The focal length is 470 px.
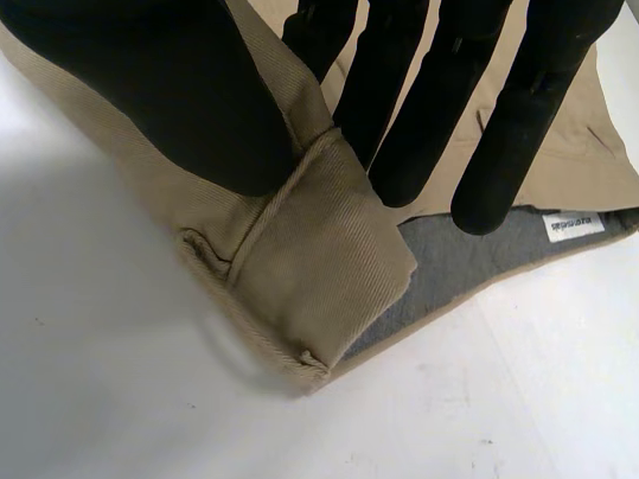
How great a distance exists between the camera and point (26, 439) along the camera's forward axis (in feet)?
0.42

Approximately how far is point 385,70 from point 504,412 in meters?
0.16

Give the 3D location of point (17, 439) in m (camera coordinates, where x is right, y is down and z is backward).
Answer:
(-0.079, 0.052, -0.127)

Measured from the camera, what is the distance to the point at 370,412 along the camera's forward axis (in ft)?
0.58

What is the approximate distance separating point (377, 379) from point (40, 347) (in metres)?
0.11

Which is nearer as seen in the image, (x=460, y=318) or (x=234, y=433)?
(x=234, y=433)

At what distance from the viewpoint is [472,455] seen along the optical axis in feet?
0.64

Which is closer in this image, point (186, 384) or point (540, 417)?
point (186, 384)

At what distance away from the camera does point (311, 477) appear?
0.16 m

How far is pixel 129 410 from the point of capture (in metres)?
0.14

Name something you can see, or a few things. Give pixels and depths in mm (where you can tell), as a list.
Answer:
- white label (573,224): 289 mm
- cloth (315,259)

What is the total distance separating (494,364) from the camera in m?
0.22

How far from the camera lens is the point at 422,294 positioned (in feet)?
0.68

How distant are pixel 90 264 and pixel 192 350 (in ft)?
0.14

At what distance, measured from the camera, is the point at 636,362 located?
11.20 inches

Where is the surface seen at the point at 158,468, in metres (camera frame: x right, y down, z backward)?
(-0.047, 0.067, -0.140)

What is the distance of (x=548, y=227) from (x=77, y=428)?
0.834 feet
